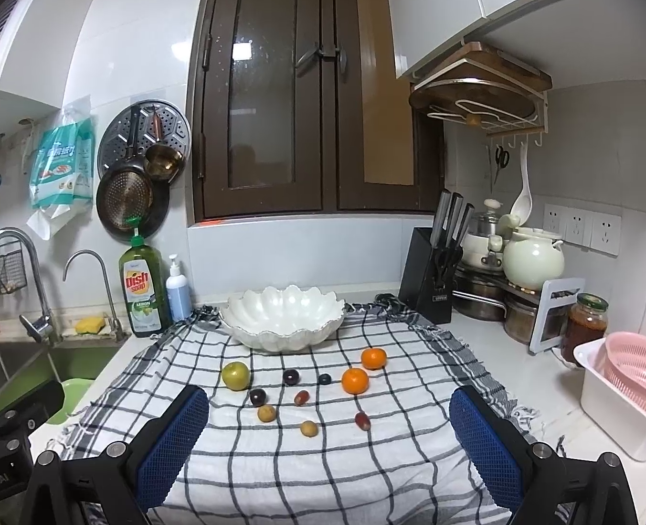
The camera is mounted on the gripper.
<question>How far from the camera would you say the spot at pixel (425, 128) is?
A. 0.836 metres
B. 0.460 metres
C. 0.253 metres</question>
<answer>A</answer>
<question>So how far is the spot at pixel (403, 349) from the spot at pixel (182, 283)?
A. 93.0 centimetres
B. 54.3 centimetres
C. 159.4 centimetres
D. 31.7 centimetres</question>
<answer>B</answer>
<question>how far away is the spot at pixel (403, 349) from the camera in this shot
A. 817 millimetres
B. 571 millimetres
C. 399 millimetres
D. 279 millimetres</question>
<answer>B</answer>
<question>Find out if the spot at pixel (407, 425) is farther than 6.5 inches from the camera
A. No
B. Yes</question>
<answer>B</answer>
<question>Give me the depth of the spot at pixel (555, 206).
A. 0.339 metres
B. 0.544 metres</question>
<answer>B</answer>
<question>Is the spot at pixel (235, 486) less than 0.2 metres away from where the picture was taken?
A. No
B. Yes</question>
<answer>A</answer>
